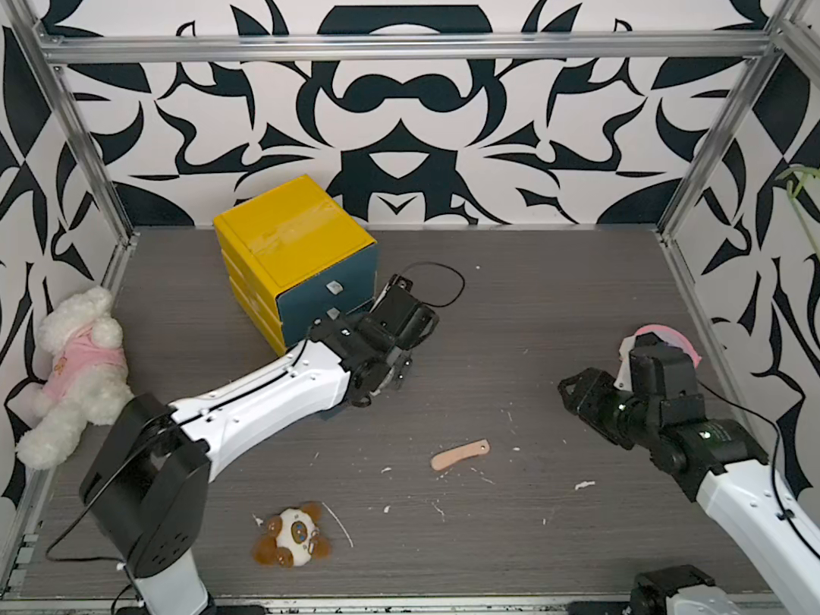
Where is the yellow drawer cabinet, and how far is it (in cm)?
(270, 248), 85.7 cm
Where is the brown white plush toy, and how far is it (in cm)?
(293, 537), 80.7 cm
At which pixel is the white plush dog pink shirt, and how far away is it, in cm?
(88, 379), 89.1 cm
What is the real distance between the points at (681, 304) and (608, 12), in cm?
56.7
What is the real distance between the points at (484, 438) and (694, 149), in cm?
71.2
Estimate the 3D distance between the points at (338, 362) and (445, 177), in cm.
68.2
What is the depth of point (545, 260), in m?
1.211
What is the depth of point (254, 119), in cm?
107.1
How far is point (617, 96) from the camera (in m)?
1.038
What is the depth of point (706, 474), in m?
0.547
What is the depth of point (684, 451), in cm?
57.3
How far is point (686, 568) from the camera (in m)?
0.692
